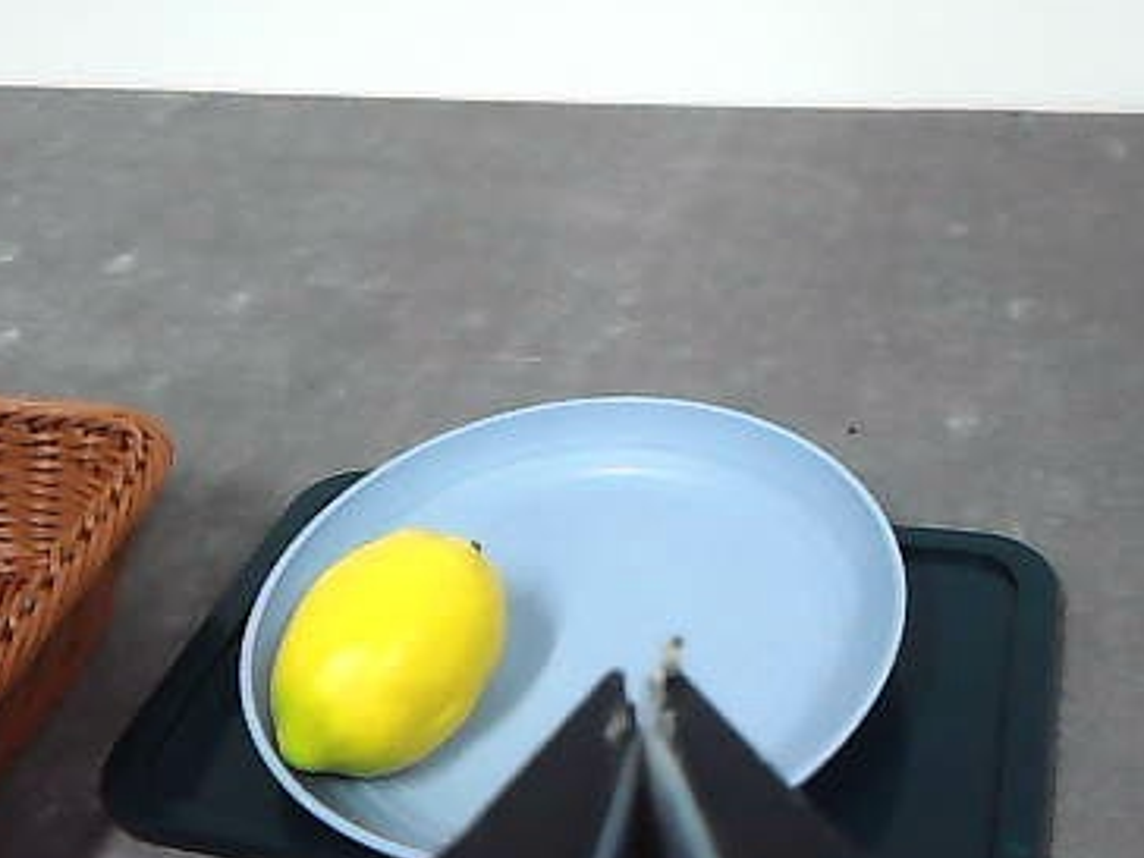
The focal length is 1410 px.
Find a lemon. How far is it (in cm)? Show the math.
Pixel: (388, 649)
Opposite edges: (352, 778), (426, 531)
Apparent span = √((426 − 352)² + (778 − 531)²) = 258 px
Real span ≈ 7.1 cm
Distance = focal length × real span / apparent span = 1410 × 7.1 / 258 = 38.8 cm
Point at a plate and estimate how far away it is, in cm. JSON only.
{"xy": [699, 535], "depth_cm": 46.9}
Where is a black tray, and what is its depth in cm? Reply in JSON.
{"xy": [982, 724], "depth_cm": 40.6}
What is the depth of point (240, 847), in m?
0.393
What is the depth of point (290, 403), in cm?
57.8
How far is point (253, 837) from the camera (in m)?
0.394
